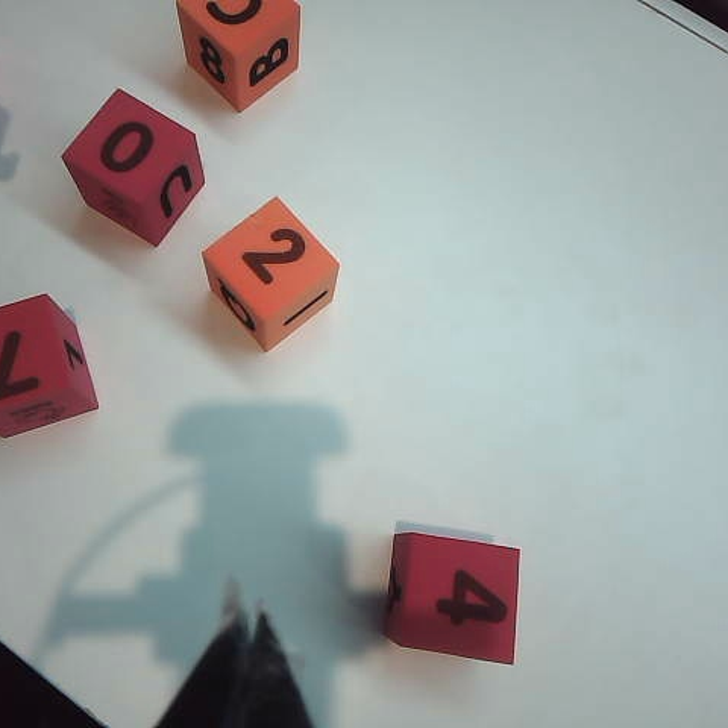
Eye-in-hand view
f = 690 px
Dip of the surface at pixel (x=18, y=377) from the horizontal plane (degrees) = 1
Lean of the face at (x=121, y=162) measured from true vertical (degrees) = 88
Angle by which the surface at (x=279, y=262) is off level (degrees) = 1
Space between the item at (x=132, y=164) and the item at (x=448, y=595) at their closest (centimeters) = 21
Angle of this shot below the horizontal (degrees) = 73
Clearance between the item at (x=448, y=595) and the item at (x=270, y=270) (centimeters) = 12
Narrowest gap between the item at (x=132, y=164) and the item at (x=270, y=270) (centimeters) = 4
